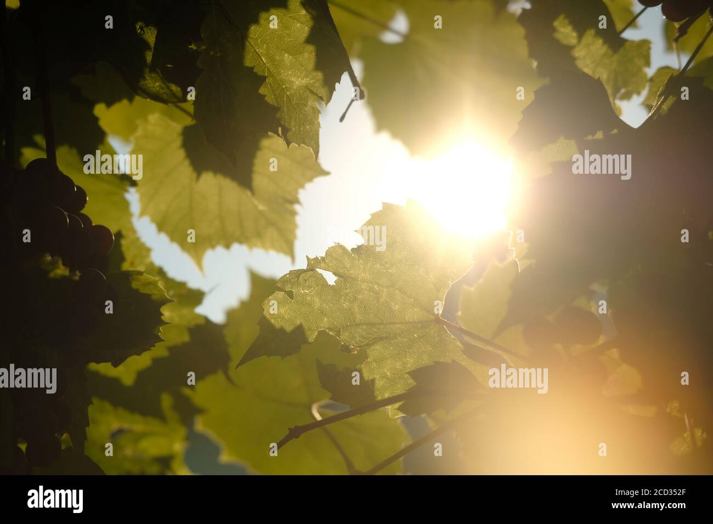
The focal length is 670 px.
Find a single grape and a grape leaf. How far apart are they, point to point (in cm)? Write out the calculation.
Single grape: pixel (54, 227), depth ≈ 26.8 cm
Grape leaf: pixel (373, 300), depth ≈ 28.1 cm
Gap across the image ≈ 13.2 cm
Depth gap = 28.1 - 26.8 = 1.3 cm
Distance = √(gap across the image² + depth gap²) = √(13.2² + 1.3²) = 13.3 cm
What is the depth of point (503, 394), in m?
0.270
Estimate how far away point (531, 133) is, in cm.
25.5
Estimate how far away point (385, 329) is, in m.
0.282
